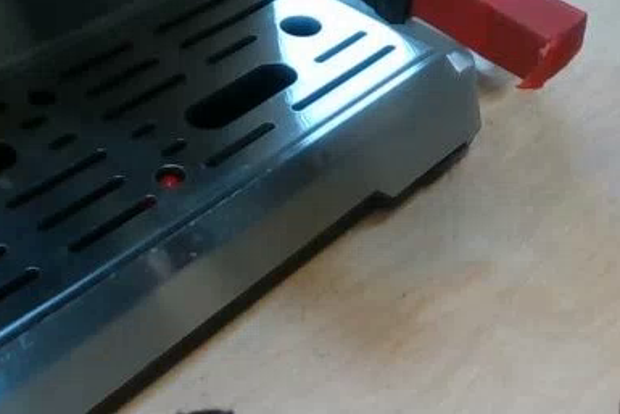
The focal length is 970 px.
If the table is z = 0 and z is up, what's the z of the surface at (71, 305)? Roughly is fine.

Relative to the table, the height of the surface at (71, 305) is 6 cm.

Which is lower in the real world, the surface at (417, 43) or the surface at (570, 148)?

Of the surface at (417, 43) and the surface at (570, 148), the surface at (570, 148) is lower.

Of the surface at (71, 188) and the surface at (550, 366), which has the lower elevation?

The one that's lower is the surface at (550, 366).

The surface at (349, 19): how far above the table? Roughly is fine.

Measured up from the table, the surface at (349, 19) is at 6 cm.

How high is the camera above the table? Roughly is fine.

The lens's height over the table is 29 cm.

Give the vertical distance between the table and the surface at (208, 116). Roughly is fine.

The surface at (208, 116) is 5 cm above the table.

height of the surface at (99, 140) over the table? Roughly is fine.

Measured up from the table, the surface at (99, 140) is at 6 cm.

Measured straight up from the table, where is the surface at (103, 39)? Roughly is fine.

The surface at (103, 39) is 6 cm above the table.

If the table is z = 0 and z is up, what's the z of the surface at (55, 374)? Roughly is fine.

Relative to the table, the height of the surface at (55, 374) is 5 cm.

